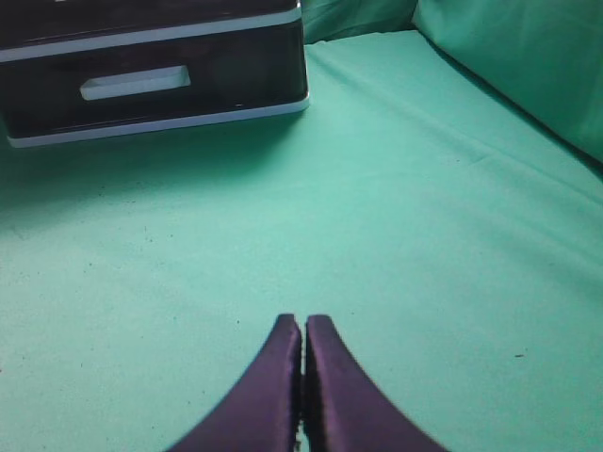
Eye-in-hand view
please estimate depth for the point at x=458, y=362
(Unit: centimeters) Looks like 22.6 centimeters.
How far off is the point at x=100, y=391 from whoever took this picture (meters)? Estimated at 0.236 meters.
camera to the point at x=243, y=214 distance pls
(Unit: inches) Maybe 13.3 inches.
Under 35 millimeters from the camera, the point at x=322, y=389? No.
